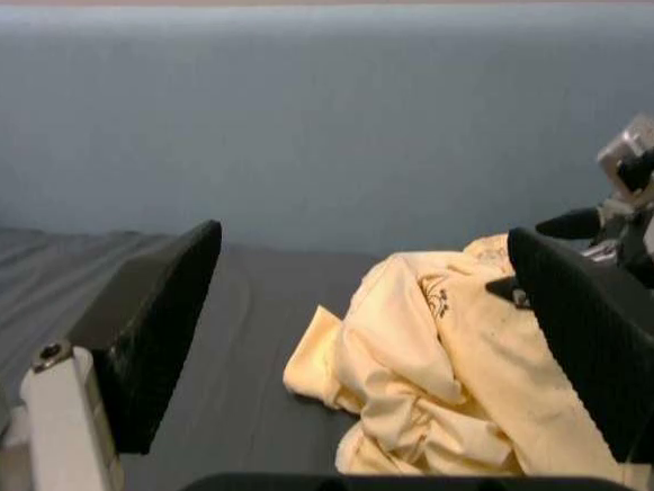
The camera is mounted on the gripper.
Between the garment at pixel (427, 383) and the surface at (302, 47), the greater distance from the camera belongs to the surface at (302, 47).
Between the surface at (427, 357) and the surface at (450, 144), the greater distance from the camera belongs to the surface at (450, 144).
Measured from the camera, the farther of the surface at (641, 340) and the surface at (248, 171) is the surface at (248, 171).
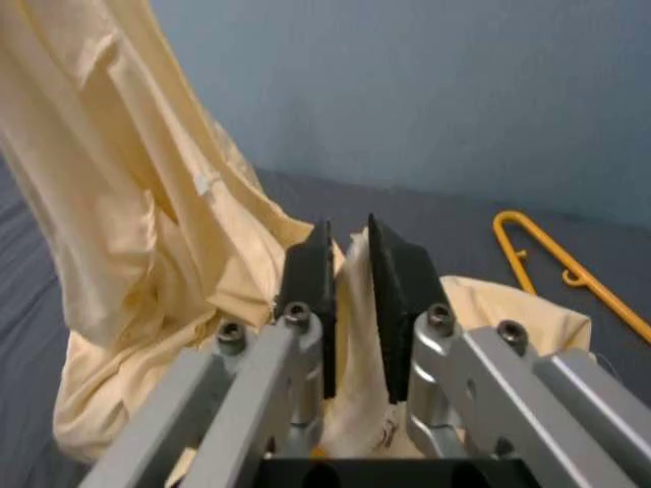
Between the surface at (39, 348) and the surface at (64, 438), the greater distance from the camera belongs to the surface at (39, 348).
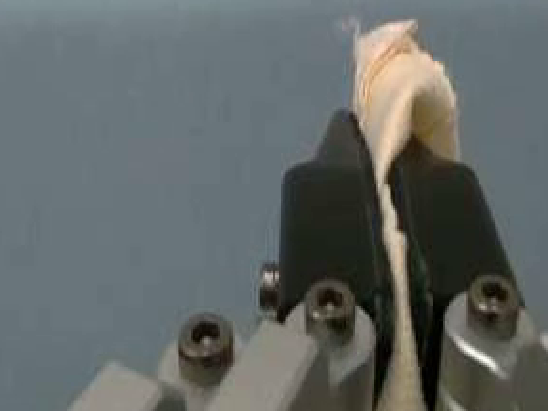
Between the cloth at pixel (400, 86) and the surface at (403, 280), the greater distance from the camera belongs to the cloth at pixel (400, 86).
